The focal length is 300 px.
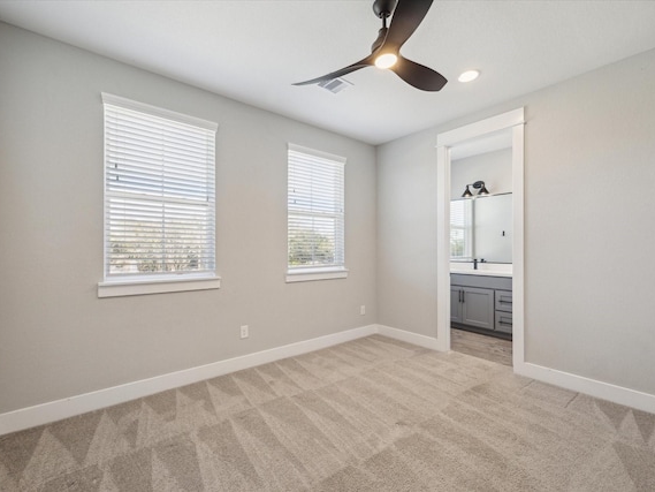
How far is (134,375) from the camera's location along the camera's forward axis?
2.35 metres

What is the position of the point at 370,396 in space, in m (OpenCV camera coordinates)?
(0.34, 1.22, 2.45)

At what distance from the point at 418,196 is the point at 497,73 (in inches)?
60.0

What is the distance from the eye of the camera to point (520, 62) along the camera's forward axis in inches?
95.0

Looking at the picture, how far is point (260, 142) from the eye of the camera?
3119mm

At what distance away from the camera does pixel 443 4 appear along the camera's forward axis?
71.7 inches

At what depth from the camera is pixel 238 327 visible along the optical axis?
2.95 m

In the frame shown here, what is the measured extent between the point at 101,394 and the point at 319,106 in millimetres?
3138

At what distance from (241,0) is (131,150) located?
1.41 metres

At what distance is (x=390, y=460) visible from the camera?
1727 millimetres

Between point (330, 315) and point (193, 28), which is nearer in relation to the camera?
point (193, 28)

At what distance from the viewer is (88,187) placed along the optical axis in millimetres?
2177

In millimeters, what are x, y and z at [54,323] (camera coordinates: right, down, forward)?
(-1903, 537, 2040)

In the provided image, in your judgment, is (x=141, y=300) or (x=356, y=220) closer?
(x=141, y=300)

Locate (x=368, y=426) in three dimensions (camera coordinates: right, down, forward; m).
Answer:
(0.27, 1.22, 2.04)

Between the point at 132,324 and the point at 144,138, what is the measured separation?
151cm

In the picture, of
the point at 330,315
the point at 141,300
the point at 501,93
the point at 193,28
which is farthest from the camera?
the point at 330,315

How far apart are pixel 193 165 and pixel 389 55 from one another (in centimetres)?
189

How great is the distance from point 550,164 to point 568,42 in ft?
3.18

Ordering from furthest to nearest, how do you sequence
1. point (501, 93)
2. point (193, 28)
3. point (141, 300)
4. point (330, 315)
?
1. point (330, 315)
2. point (501, 93)
3. point (141, 300)
4. point (193, 28)

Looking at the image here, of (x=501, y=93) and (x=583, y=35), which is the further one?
(x=501, y=93)

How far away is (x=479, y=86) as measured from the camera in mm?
2762

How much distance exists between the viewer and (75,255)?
2121mm
